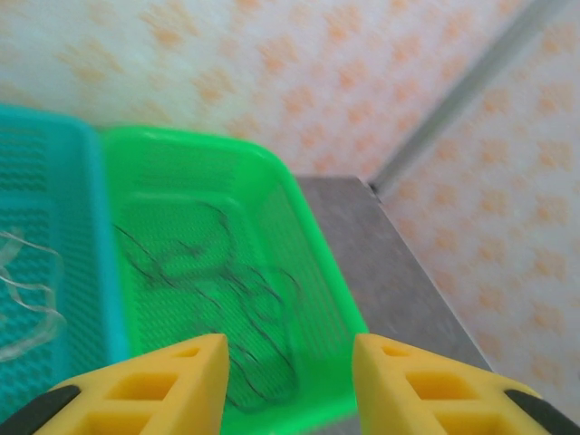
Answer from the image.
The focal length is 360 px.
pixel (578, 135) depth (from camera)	0.571 meters
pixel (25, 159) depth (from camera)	0.379 meters
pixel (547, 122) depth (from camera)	0.602 meters
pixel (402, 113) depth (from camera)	0.695 meters
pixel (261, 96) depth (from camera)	0.509 meters
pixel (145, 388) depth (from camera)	0.073 meters
